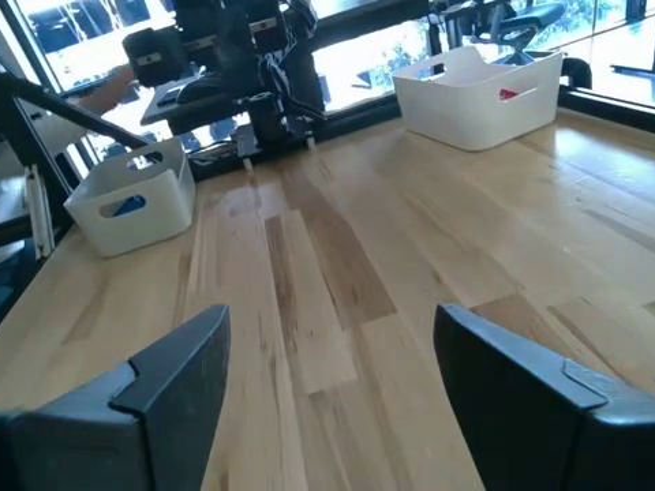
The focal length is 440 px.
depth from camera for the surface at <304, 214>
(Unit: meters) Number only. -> 0.507
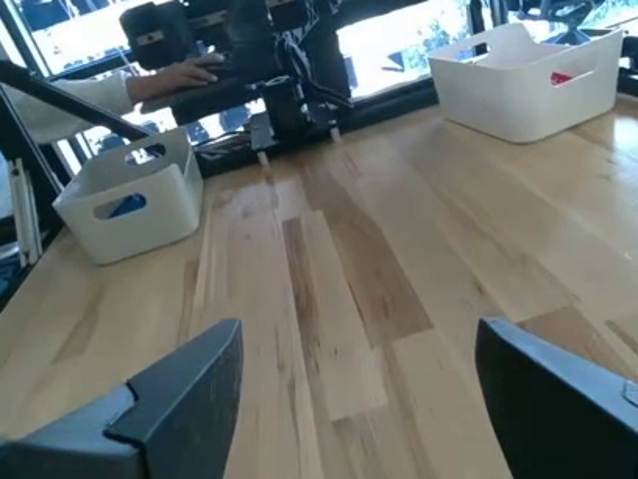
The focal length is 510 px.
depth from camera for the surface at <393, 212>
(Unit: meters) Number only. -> 0.472
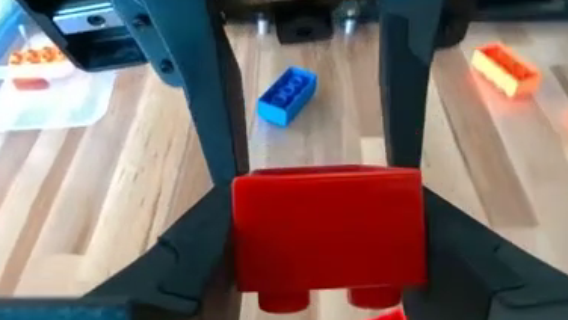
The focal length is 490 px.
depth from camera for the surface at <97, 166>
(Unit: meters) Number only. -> 0.441
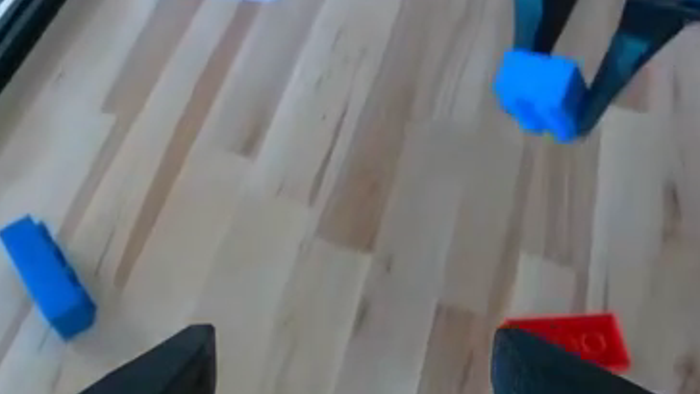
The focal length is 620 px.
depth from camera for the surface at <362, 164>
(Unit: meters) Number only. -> 0.420
